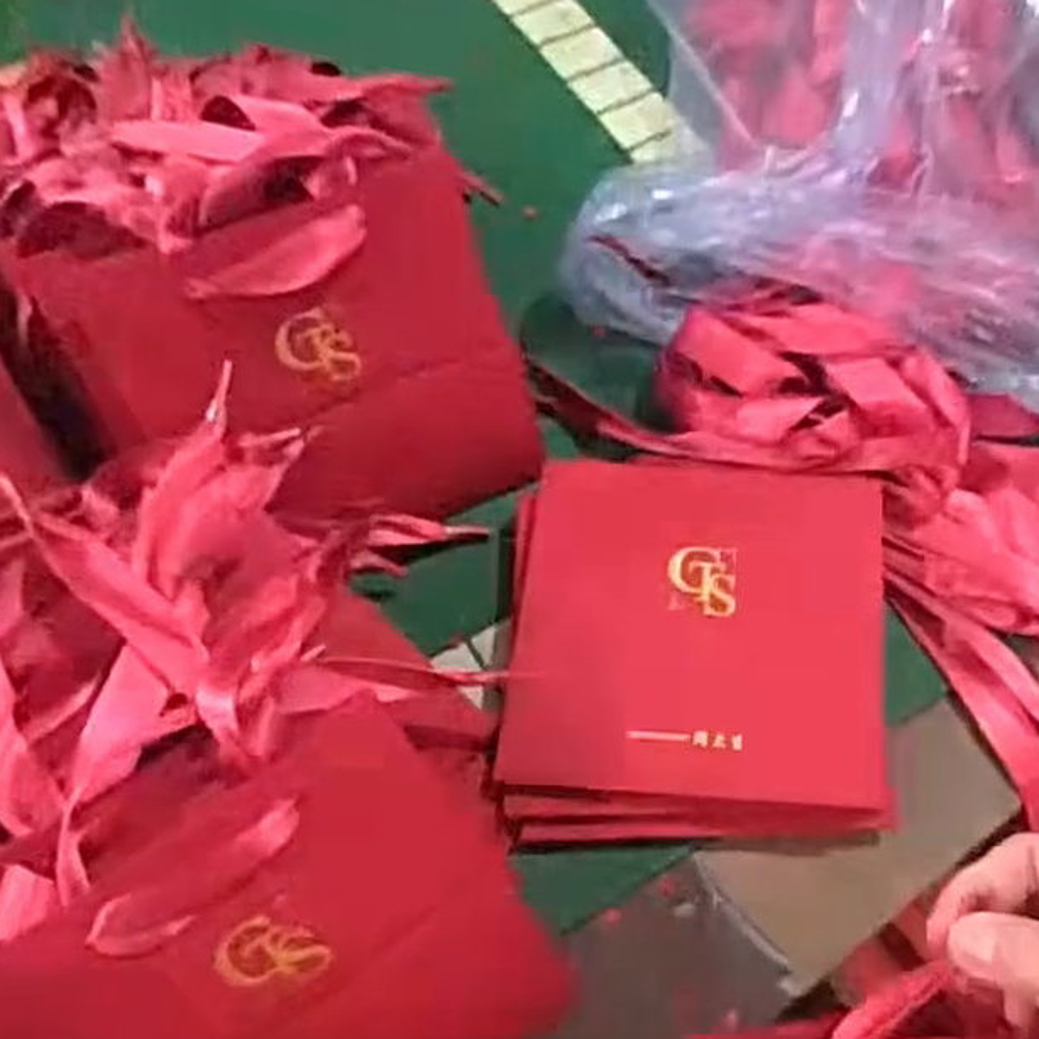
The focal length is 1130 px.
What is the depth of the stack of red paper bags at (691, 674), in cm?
44.1
